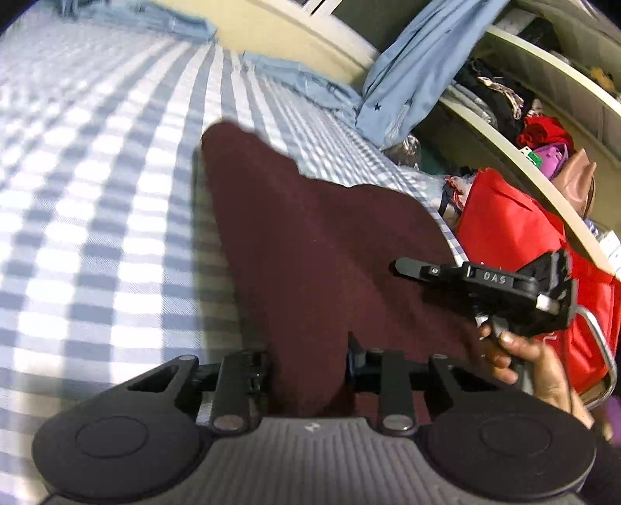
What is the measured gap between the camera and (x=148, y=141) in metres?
0.26

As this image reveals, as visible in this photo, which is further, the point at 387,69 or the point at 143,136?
the point at 387,69

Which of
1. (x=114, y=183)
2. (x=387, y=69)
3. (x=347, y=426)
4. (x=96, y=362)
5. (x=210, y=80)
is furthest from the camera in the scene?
(x=387, y=69)

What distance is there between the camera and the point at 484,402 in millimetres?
63

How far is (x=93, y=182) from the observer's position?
19.2cm

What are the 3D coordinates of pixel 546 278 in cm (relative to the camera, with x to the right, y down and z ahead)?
(24.0, 1.1, 22.8)

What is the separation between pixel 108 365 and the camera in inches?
5.25

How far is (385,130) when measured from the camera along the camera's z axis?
997 mm

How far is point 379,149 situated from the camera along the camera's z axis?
101.7 centimetres

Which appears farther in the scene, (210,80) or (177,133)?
(210,80)

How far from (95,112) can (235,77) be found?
0.49m

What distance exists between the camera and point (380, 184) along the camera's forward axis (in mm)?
681

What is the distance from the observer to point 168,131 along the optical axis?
295 millimetres

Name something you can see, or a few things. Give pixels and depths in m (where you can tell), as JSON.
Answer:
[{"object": "dark maroon garment", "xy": [311, 241]}, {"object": "red bag", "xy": [516, 233], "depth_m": 0.543}, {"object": "blue-and-white checked bedsheet", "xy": [97, 194], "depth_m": 0.190}]

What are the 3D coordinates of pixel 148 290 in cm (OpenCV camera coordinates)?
(-12.0, 1.6, 18.1)

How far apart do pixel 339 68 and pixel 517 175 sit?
0.87 m

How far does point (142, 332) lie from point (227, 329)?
0.06 metres

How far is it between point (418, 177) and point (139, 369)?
98.4 centimetres
